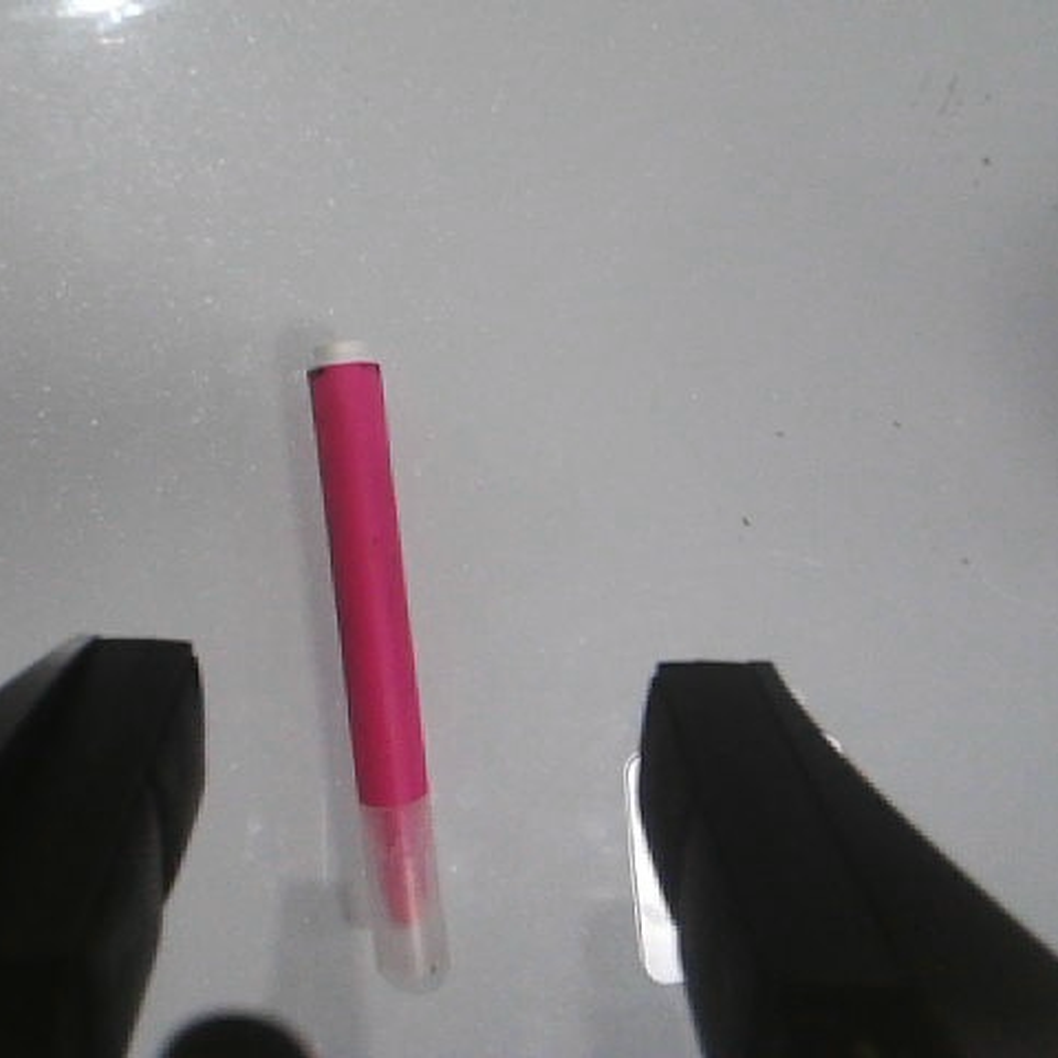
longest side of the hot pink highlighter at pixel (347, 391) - 6 in
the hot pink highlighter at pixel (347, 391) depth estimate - 9 in
